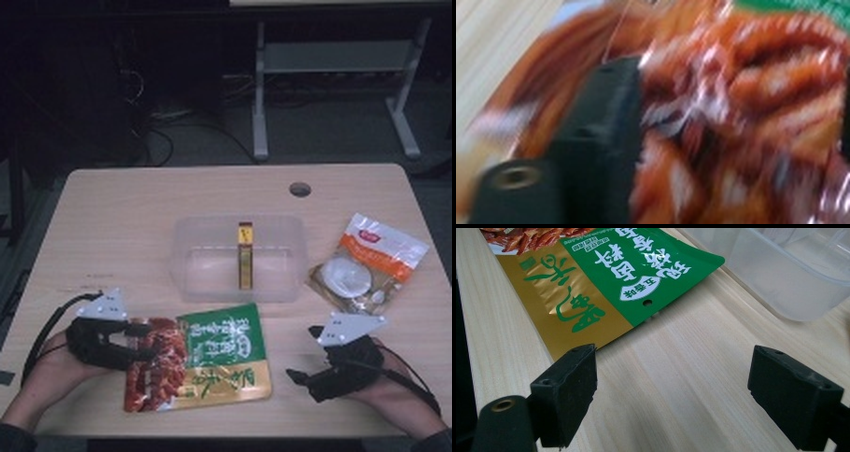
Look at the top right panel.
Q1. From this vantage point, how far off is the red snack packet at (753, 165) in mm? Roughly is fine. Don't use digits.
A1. One hundred thirty millimetres.

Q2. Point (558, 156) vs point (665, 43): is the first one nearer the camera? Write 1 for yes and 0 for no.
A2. 1

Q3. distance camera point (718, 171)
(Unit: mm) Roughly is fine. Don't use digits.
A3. One hundred thirty-one millimetres.

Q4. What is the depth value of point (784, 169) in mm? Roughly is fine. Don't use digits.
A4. One hundred twenty-nine millimetres.

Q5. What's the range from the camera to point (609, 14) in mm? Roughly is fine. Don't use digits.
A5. One hundred fifty millimetres.

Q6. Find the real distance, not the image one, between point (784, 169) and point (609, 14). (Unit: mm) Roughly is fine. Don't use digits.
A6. Seventy millimetres.

